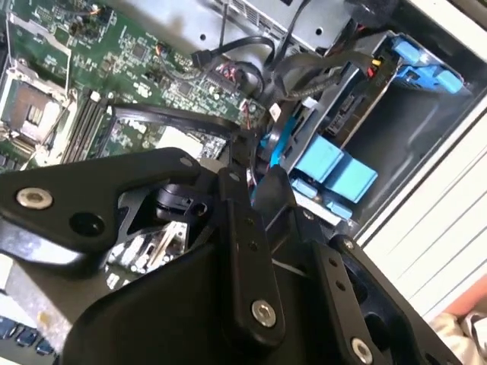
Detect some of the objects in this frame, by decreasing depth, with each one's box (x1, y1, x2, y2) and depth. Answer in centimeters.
1. green circuit board: [3, 0, 264, 155]; 30.9 cm
2. blue plastic latch: [324, 198, 352, 220]; 21.0 cm
3. blue plastic latch: [325, 154, 377, 203]; 20.6 cm
4. blue plastic latch: [291, 179, 318, 198]; 20.6 cm
5. blue plastic latch: [295, 135, 344, 183]; 20.1 cm
6. blue plastic latch: [436, 70, 463, 94]; 17.7 cm
7. blue plastic latch: [393, 38, 421, 65]; 17.4 cm

